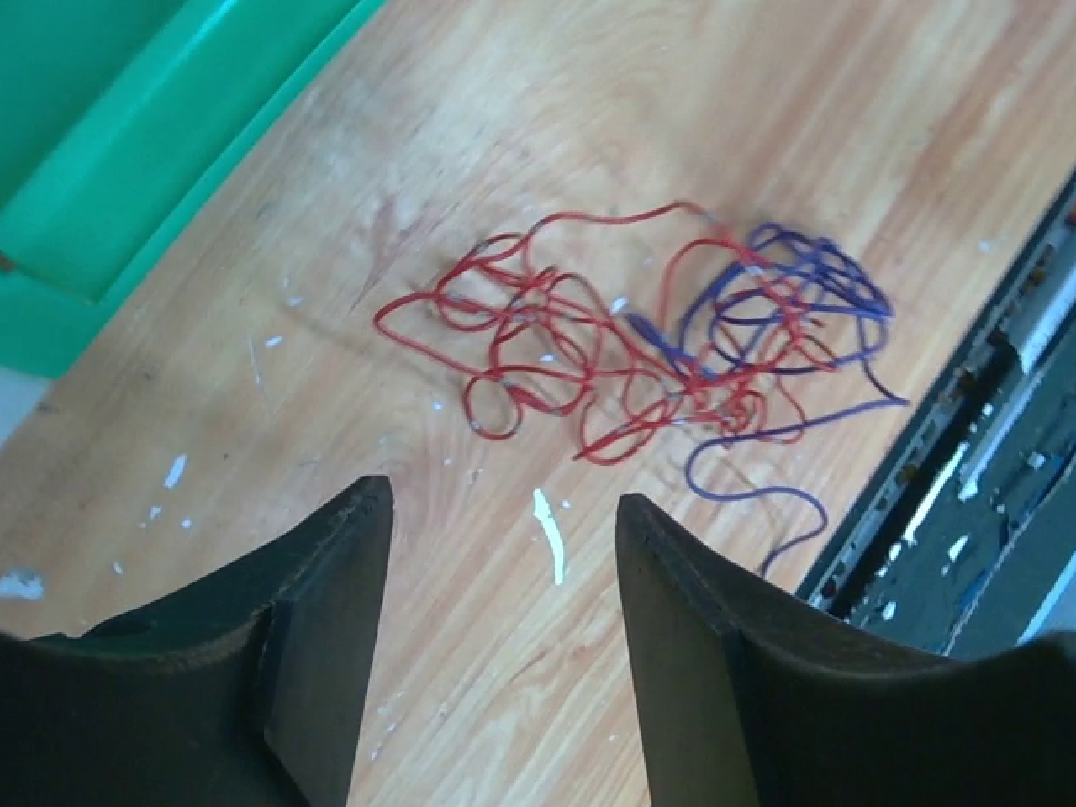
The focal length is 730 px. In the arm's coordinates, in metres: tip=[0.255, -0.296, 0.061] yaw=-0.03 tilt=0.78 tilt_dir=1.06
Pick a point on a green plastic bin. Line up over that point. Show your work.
Green plastic bin: at (14, 135)
Spot straight below the gripper: (424, 442)
Gap right in the image ≈ -0.086 m
Gap up in the image ≈ 0.070 m
Image right, in the arm's axes = (cos(yaw), sin(yaw)) = (cos(-0.03), sin(-0.03)) = (1.000, -0.030)
Image up, in the arm's axes = (-sin(yaw), cos(yaw)) = (0.030, 1.000)
Move = gap right · image right + gap up · image up = -0.086 · (1.000, -0.030) + 0.070 · (0.030, 1.000) = (-0.084, 0.073) m
New position = tip + move = (0.255, -0.296) + (-0.084, 0.073) = (0.171, -0.223) m
Length of the move = √((-0.084)² + 0.073²) = 0.111 m
Lined up before moving (within 0.02 m)? 0.111 ≥ 0.02, so no
